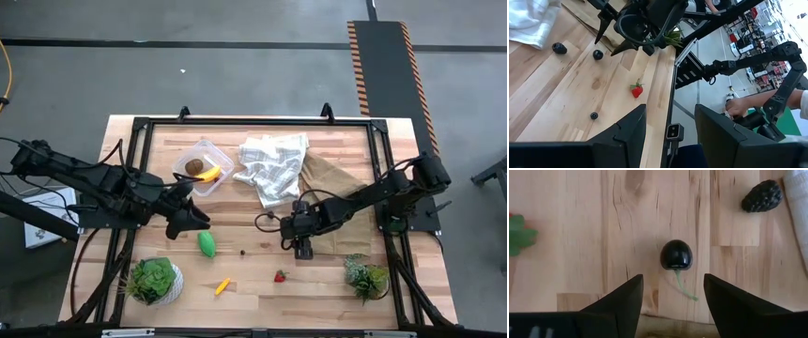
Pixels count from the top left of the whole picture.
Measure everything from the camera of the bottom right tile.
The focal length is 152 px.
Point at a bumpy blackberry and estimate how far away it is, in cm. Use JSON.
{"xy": [761, 196], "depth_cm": 11.4}
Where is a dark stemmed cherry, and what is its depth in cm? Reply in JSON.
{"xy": [676, 255], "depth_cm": 11.2}
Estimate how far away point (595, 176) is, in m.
0.125
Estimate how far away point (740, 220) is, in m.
0.128
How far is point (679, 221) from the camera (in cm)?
12.7
